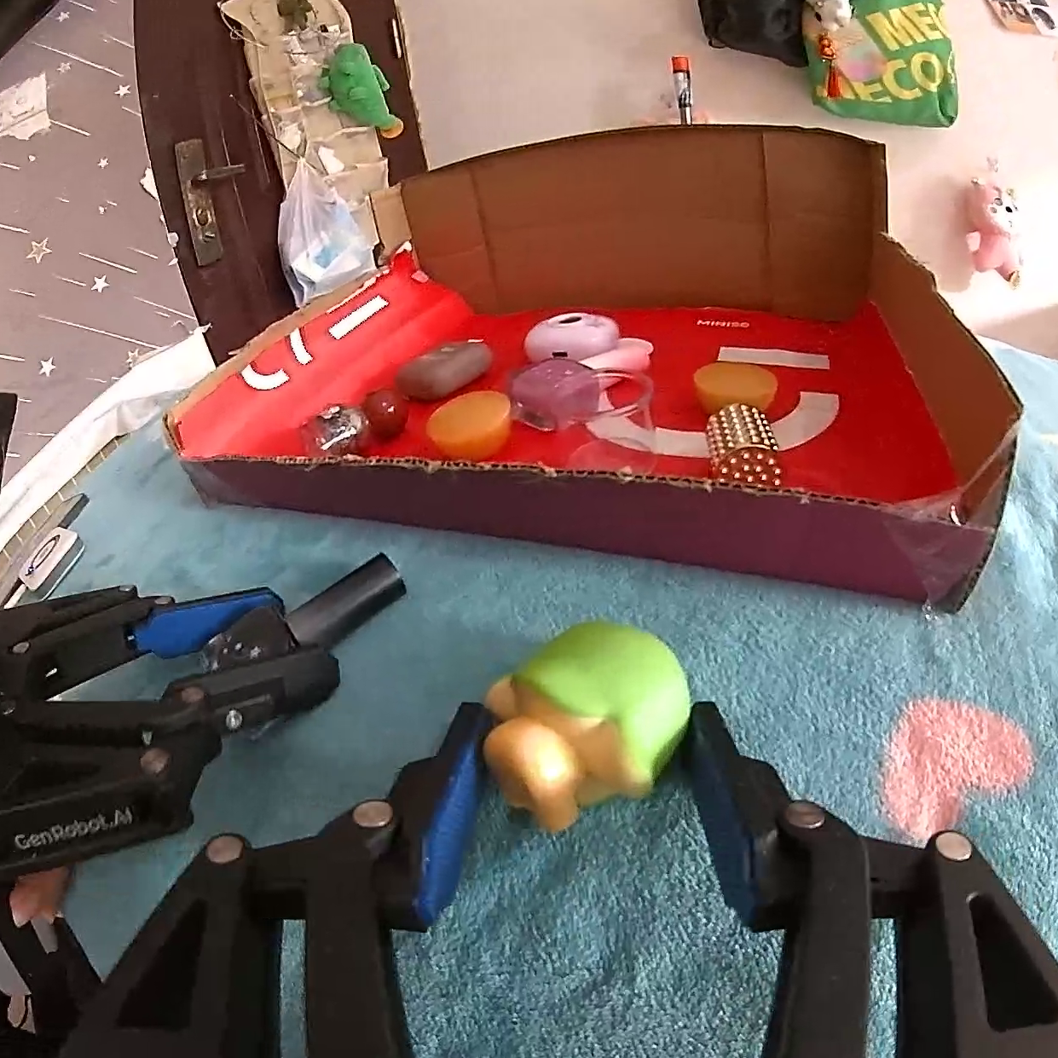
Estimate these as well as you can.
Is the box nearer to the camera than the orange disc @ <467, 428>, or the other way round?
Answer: the orange disc
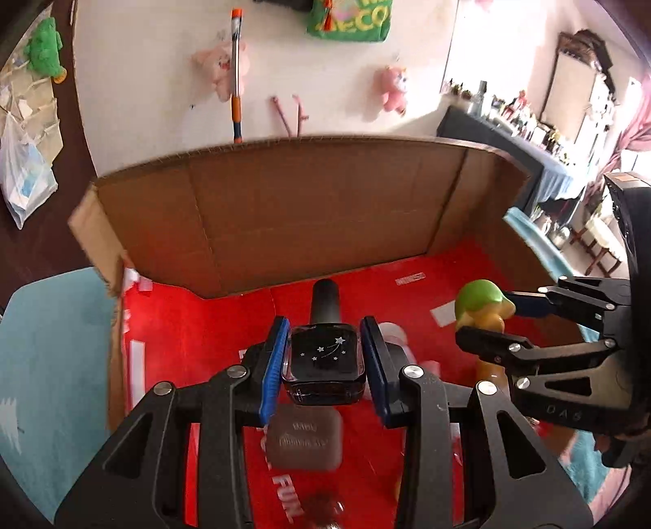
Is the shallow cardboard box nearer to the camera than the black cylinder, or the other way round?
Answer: the black cylinder
